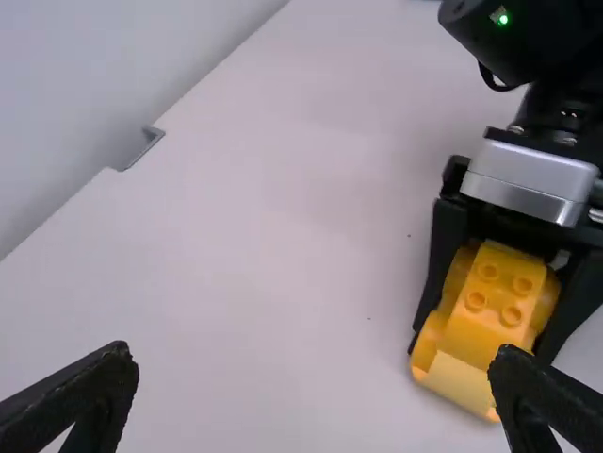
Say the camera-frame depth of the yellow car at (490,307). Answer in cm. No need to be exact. 19 centimeters
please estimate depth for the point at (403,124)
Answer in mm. 342 millimeters
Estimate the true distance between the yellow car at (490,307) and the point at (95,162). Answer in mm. 410 millimeters
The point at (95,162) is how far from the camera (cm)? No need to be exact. 40 centimeters
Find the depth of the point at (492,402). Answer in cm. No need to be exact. 18 centimeters
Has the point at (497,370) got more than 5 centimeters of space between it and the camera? yes
